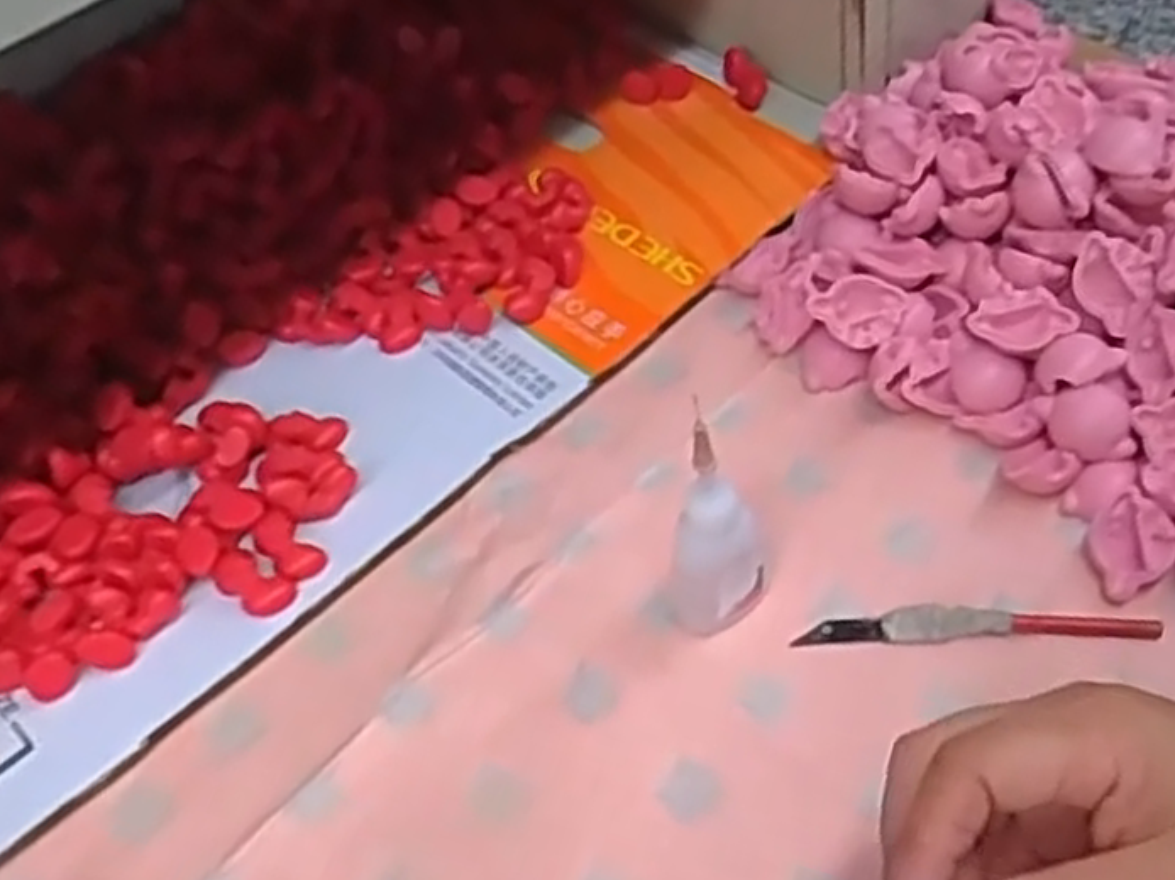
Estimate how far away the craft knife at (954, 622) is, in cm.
40.8
